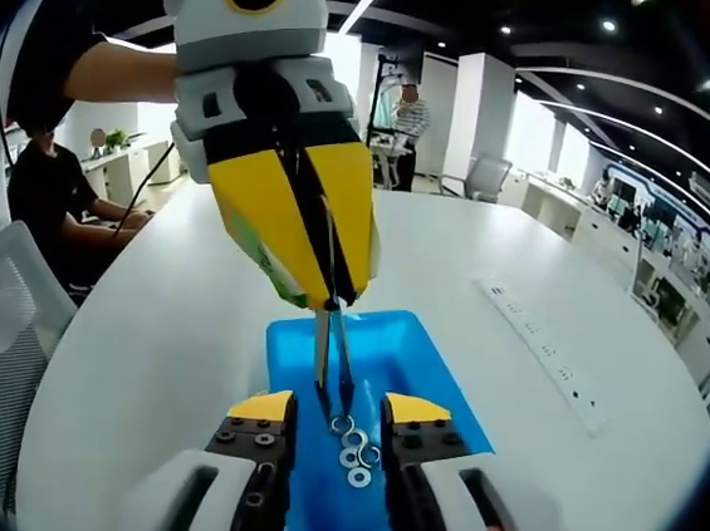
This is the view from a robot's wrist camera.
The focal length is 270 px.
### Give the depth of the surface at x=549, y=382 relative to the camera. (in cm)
21.9 cm

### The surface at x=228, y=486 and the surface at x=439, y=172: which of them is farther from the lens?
the surface at x=439, y=172

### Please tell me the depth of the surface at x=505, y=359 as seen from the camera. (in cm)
24.9 cm

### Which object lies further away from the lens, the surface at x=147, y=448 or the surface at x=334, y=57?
the surface at x=334, y=57

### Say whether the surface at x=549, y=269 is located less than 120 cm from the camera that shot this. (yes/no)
yes

